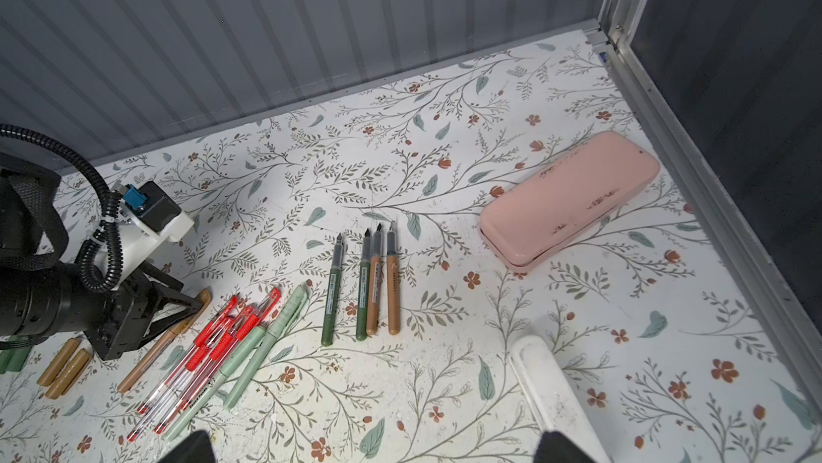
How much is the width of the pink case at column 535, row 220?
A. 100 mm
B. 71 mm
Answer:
B
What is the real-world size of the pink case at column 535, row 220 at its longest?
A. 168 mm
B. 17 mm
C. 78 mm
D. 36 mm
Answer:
A
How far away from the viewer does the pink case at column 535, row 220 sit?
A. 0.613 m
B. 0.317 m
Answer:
B
